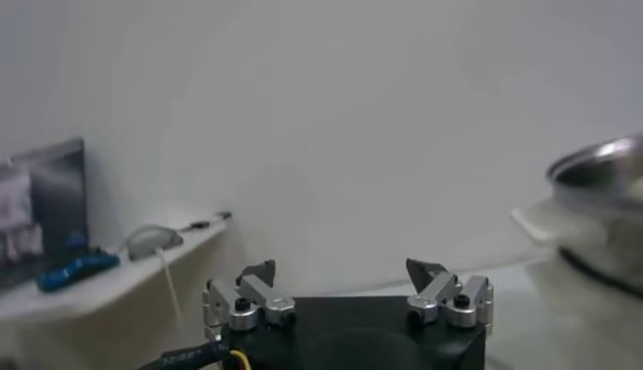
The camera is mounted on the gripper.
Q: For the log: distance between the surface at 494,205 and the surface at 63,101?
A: 91.8 cm.
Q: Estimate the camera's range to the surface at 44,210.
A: 66.7 cm.
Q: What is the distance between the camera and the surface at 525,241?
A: 60.6 cm.
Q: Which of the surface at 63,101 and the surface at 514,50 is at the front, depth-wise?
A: The surface at 514,50.
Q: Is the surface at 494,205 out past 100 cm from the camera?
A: No.
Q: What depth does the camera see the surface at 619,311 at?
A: 24.1 cm.
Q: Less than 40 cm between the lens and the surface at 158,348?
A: No.
